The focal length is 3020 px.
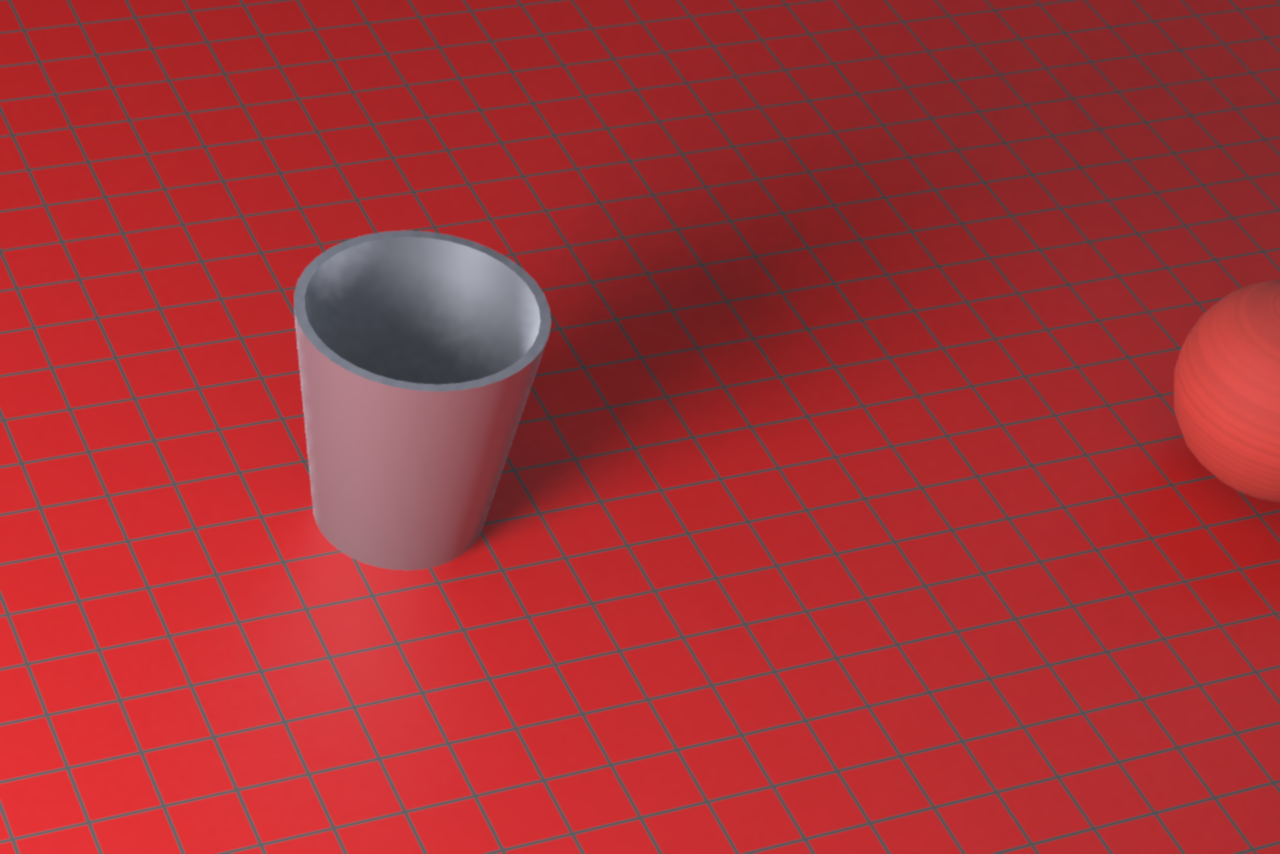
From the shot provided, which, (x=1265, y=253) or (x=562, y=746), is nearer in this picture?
(x=562, y=746)

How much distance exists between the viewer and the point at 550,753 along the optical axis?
0.814 meters

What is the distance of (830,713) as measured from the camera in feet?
2.758

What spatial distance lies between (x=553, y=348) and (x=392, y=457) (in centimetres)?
13.3

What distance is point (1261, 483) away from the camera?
91.3 centimetres

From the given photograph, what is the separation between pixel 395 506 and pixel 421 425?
0.035 meters

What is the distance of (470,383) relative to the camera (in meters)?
0.809

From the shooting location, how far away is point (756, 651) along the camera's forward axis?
0.856m

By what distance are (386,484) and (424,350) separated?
57 millimetres

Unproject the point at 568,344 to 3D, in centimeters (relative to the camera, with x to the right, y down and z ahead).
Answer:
(-2.3, -2.6, 95.0)

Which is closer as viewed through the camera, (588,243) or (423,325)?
(423,325)

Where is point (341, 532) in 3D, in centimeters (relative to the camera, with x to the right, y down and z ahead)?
(-8.5, 3.0, 85.7)

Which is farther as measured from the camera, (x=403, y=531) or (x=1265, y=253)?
(x=1265, y=253)

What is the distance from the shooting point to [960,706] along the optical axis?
0.850 meters

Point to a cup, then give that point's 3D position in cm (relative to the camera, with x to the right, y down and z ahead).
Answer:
[403,438], at (-6.4, 0.3, 81.8)

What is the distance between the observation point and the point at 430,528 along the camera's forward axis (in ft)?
2.784

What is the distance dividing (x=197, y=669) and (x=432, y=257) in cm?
13.5

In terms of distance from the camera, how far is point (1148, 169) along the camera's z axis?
107.2 centimetres
